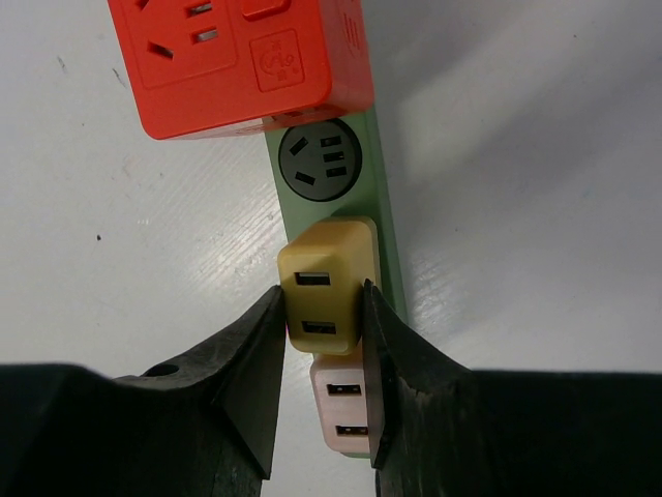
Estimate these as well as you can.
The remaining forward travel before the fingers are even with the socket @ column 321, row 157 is 0.057 m.
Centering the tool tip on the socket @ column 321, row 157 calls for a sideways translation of 0.003 m left.
